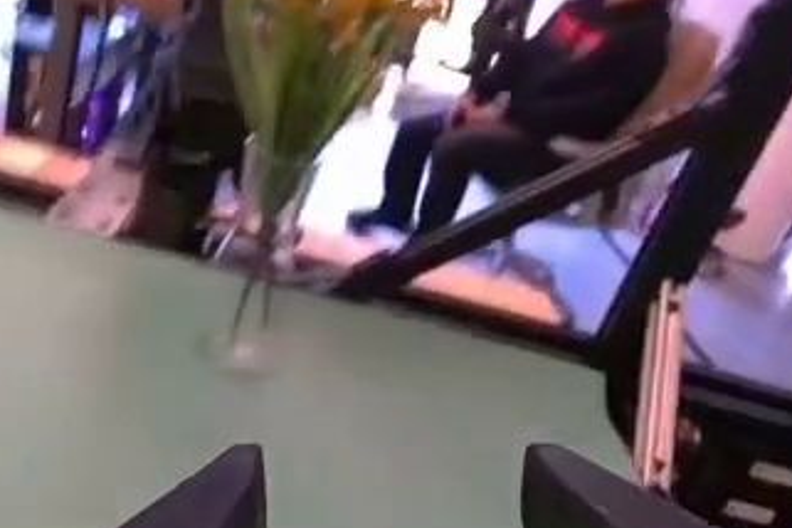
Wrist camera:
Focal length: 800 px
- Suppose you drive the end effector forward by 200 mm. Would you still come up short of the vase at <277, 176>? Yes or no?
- Yes
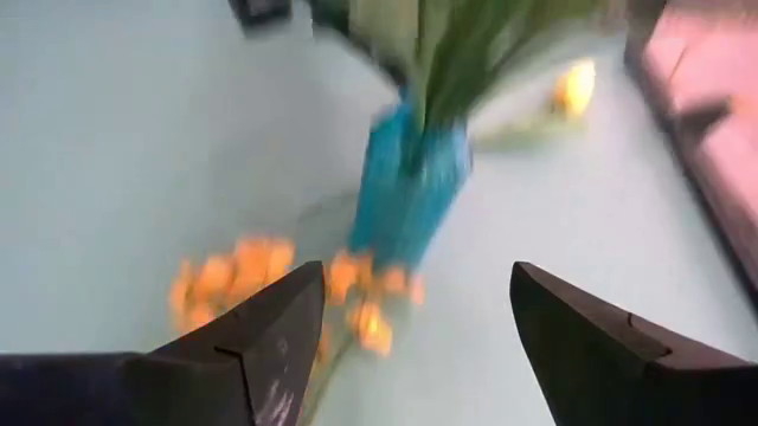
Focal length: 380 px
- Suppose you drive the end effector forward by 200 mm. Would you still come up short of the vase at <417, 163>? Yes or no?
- No
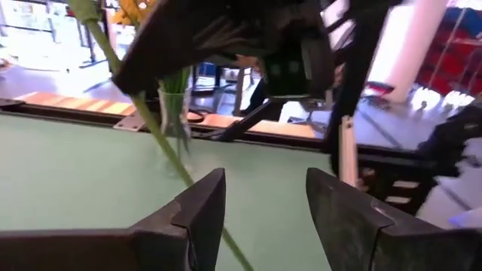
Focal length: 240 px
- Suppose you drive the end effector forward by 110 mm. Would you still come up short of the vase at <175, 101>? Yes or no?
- Yes
